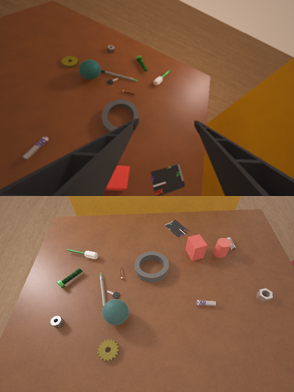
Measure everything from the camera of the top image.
How should I move — left/right, up/down — so the gripper aims at the battery at 35,147? [cm] 29.6 centimeters left, 10.9 centimeters down
Checking alignment with the key at 111,81: does the arm go left or right? left
Which one is the hand closer to, the screwdriver at 159,79 or the roll of tape at 115,105? the roll of tape
Looking at the fingertips, which is closer: the card at 167,180 or the ball at 89,70? the card
